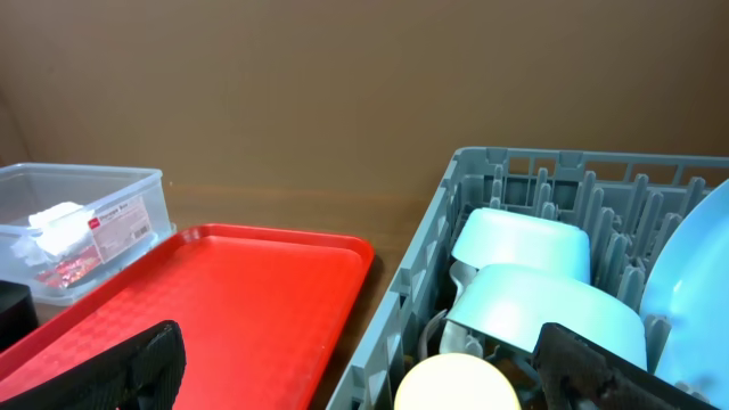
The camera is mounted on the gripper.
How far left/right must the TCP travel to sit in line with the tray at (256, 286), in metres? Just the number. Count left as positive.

0.123

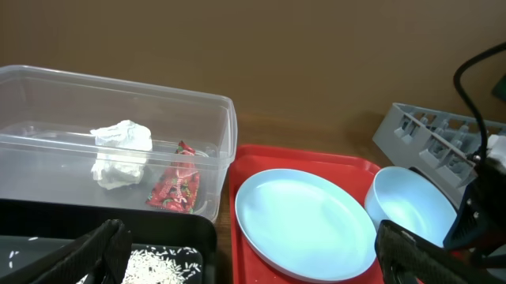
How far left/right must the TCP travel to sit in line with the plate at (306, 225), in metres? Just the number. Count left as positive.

-0.070

